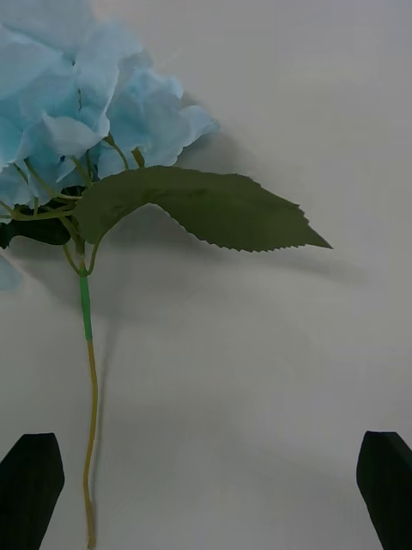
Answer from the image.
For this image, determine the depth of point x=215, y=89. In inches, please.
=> 7.1 inches
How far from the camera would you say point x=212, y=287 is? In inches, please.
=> 7.6 inches
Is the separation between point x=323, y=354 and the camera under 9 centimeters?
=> no
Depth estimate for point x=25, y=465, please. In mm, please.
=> 81 millimeters
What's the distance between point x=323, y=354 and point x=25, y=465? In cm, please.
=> 14.8 centimeters
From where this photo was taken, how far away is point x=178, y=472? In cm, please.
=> 21.2 centimeters
